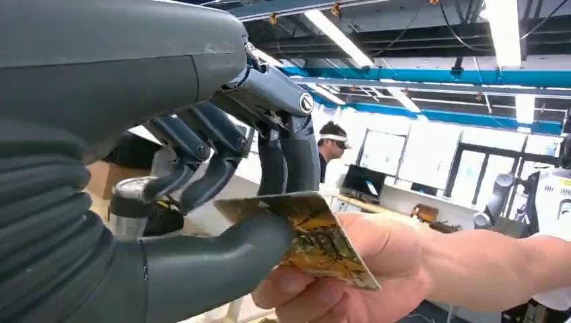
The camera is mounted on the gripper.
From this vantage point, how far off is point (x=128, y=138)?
93.7 centimetres
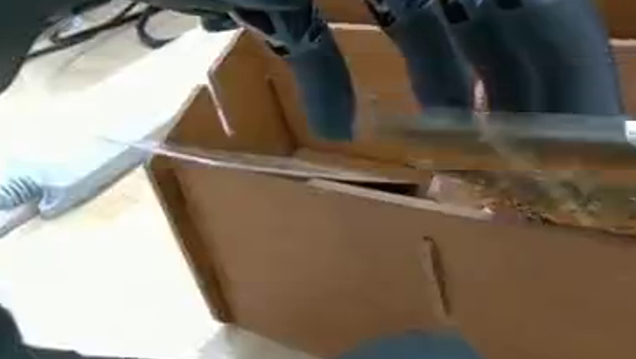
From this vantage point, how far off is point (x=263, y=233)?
23.2 centimetres
